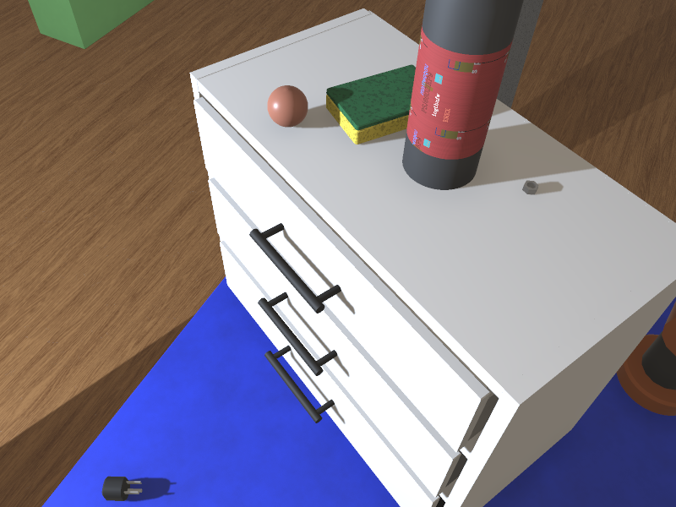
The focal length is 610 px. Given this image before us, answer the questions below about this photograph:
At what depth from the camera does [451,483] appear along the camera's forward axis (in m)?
0.674

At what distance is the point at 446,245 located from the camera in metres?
0.558

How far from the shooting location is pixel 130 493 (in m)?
0.774

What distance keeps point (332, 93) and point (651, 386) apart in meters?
0.620

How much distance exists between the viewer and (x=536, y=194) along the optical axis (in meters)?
0.603

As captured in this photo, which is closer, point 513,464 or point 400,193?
point 400,193

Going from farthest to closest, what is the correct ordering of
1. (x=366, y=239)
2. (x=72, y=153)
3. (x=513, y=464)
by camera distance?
(x=72, y=153), (x=513, y=464), (x=366, y=239)

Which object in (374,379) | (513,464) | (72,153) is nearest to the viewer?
(374,379)

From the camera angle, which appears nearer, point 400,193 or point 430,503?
point 400,193

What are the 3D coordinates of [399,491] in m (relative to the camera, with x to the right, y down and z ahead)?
(0.075, 0.292, 0.753)

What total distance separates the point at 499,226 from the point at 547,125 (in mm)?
2378

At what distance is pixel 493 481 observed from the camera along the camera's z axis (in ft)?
2.250

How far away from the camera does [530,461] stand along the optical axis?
0.801 m

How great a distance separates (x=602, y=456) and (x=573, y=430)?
4.9cm

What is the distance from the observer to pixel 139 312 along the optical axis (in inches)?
81.05

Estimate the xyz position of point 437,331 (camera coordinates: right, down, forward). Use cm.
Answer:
(8.3, 6.5, 51.3)

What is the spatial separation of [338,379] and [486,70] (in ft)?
1.341

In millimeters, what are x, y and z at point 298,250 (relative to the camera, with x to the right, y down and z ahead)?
(-42, -3, 656)

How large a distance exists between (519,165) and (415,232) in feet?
0.488

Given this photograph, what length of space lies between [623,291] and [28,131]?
2.673m

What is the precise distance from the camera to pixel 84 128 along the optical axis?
2644mm

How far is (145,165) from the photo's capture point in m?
2.512

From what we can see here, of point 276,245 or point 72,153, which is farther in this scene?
point 72,153
